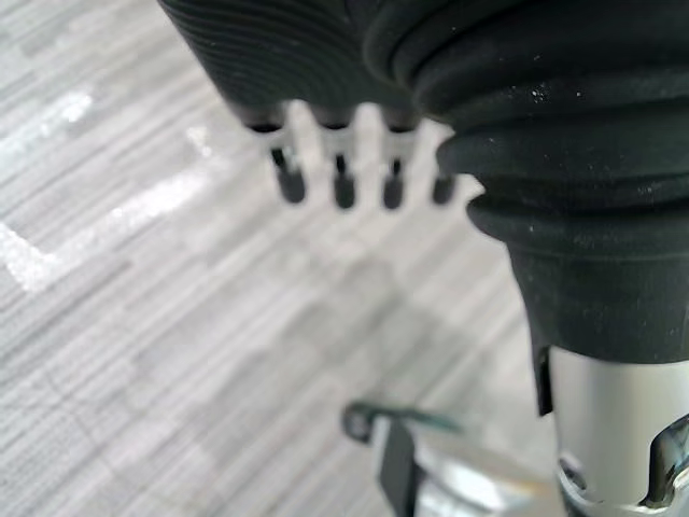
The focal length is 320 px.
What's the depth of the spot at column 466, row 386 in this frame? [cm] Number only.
52
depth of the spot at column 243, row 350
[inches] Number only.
20
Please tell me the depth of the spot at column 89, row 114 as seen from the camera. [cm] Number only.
60
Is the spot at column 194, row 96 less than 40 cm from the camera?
no
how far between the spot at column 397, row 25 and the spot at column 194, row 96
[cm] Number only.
69
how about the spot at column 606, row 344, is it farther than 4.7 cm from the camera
yes
